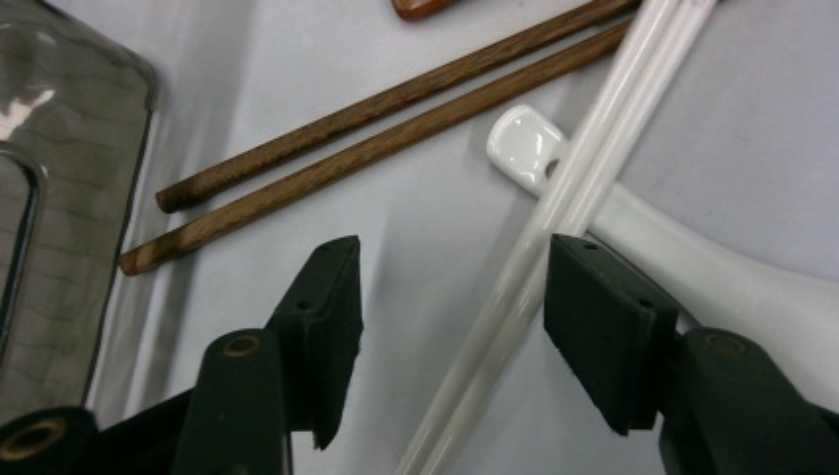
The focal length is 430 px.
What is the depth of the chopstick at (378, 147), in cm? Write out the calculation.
True size ≈ 15.4 cm
Edges: (122, 269), (624, 31)
Size in the image = sqrt((624 - 122)^2 + (269 - 31)^2) = 556 px
Depth = focal length * true size / size in the image = 430 * 15.4 / 556 = 11.9 cm
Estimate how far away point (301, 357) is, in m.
0.069
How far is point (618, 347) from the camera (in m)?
0.070
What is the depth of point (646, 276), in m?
0.116
